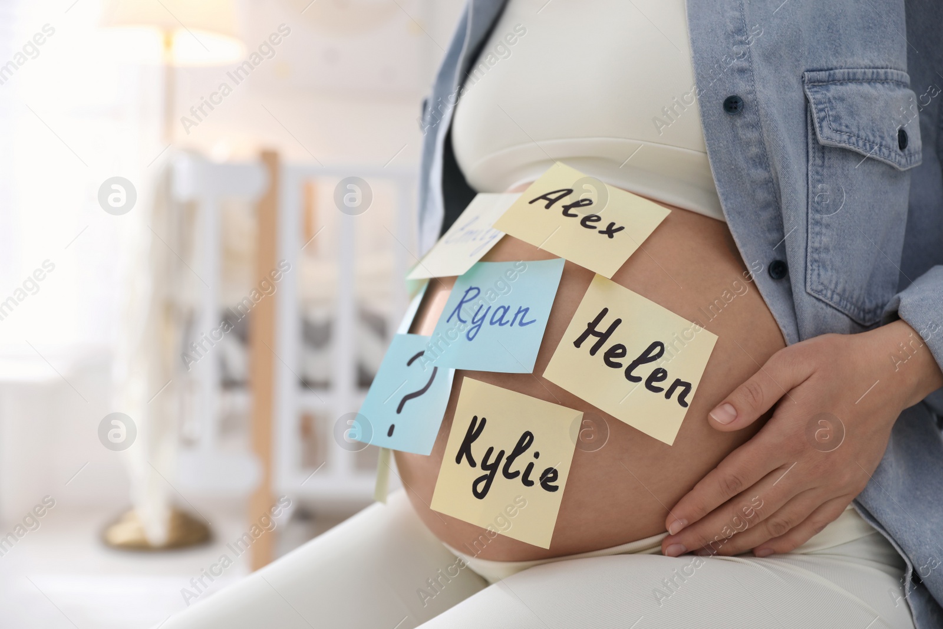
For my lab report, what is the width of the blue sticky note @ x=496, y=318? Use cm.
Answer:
6 centimetres
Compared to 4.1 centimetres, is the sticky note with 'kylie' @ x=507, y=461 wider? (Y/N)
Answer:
Y
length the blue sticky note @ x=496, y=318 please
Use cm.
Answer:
9 centimetres
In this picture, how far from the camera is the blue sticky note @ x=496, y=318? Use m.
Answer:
0.48 metres
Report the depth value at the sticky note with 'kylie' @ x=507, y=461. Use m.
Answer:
0.46 metres
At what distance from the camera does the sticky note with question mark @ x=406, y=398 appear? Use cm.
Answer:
51 centimetres
